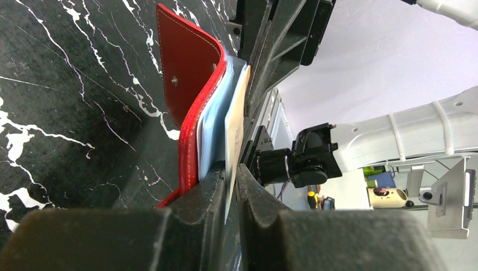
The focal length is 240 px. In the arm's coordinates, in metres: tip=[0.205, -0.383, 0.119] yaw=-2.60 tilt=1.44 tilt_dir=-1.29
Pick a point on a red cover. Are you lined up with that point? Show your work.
Red cover: at (191, 50)
Where the gripper would land if lowered straight down: (113, 183)
Offset right in the picture ≈ -0.034 m (measured in the arm's xy plane; from this camera angle, the point appears right of the landing spot)
Offset up in the picture ≈ 0.067 m
Picture right, in the arm's axes = (cos(yaw), sin(yaw)) = (cos(-2.60), sin(-2.60)) = (-0.857, -0.516)
Picture up, in the arm's axes = (-sin(yaw), cos(yaw)) = (0.516, -0.857)
Move = offset right × picture right + offset up × picture up = -0.034 × (-0.857, -0.516) + 0.067 × (0.516, -0.857) = (0.064, -0.040) m
New position = tip + move = (0.205, -0.383) + (0.064, -0.040) = (0.269, -0.423) m
Distance to move = √(0.064² + (-0.040)²) = 0.075 m
Lined up (within 0.02 m)? 0.075 ≥ 0.02, so no
